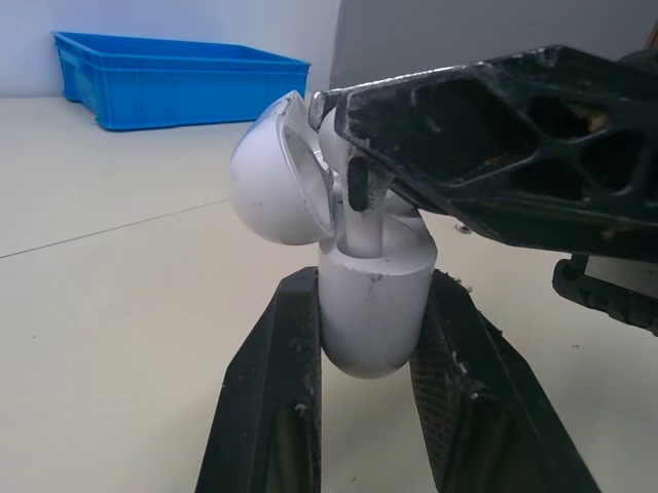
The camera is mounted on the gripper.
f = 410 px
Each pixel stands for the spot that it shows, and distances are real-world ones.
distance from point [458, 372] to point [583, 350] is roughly 206 millimeters
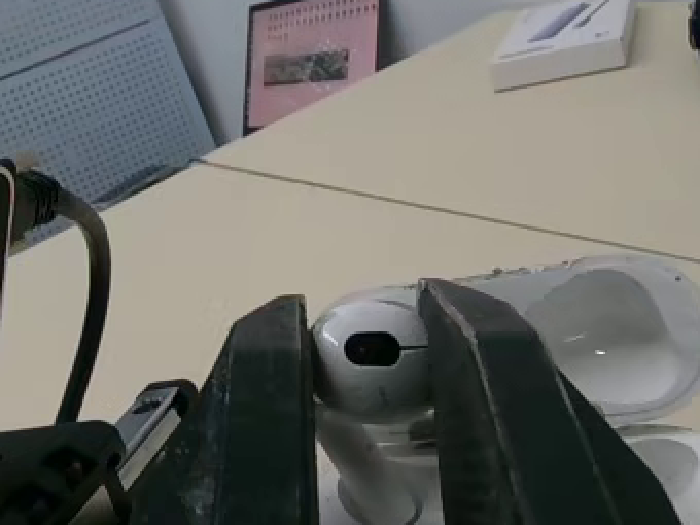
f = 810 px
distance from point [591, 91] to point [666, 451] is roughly 521 millimeters
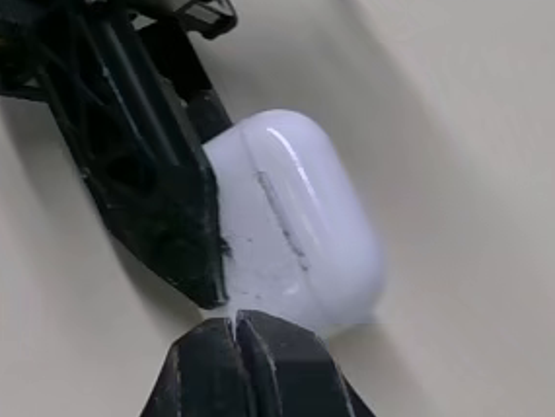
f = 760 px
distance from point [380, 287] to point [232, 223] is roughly 36 millimeters
